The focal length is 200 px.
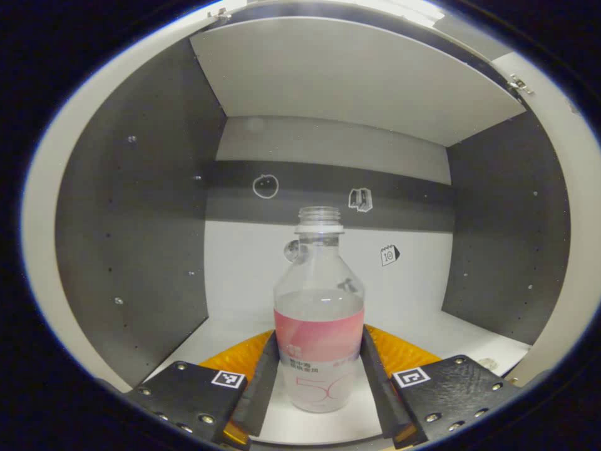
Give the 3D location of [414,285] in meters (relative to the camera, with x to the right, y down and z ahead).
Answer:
(0.225, 0.135, 0.335)

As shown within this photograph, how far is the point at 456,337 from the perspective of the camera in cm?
22.1

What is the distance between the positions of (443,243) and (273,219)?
0.35 m

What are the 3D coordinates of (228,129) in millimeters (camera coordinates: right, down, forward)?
(-137, -202, 320)

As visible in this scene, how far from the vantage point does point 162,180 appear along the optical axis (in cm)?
17.8

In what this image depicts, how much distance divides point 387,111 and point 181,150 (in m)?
0.34

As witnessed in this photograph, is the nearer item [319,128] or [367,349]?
[367,349]

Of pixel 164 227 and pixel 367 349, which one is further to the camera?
pixel 164 227

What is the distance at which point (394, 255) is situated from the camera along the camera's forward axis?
13.11 inches

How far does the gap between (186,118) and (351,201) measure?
293 mm

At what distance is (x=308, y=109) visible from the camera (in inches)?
12.31

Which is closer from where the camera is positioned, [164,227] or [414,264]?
[164,227]

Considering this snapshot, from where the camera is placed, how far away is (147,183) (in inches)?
5.97

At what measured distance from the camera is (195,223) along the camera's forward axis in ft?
0.88

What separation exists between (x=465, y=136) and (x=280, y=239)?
1.518 feet

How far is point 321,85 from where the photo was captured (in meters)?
0.24

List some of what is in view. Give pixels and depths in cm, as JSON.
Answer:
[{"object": "calendar sticker", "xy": [388, 254], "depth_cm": 33.2}, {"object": "bottle", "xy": [319, 326], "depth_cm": 9.3}]

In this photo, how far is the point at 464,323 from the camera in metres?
0.25
